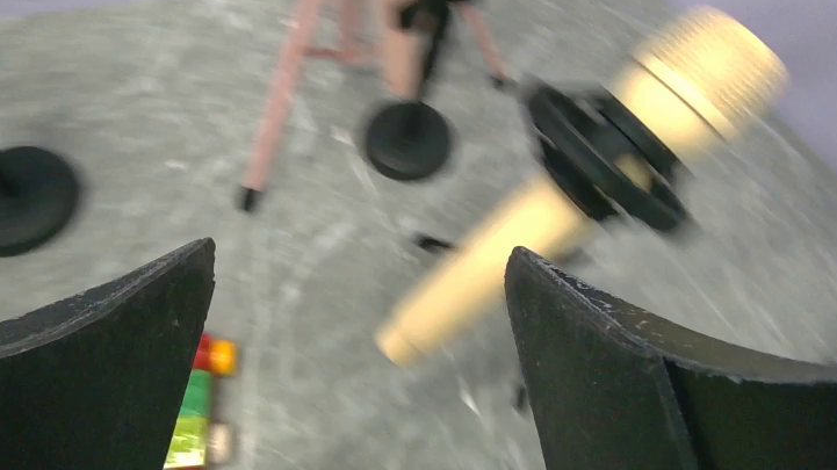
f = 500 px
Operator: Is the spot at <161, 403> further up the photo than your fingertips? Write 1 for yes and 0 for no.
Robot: 0.
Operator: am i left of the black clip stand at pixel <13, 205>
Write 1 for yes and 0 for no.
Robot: 0
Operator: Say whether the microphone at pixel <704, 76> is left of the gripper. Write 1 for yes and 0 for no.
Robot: 0
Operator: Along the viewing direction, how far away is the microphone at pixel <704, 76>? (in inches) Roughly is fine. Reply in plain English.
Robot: I'd estimate 8 in.
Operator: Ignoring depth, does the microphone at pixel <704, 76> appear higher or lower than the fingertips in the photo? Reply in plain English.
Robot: In the photo, the microphone at pixel <704, 76> appears higher than the fingertips.
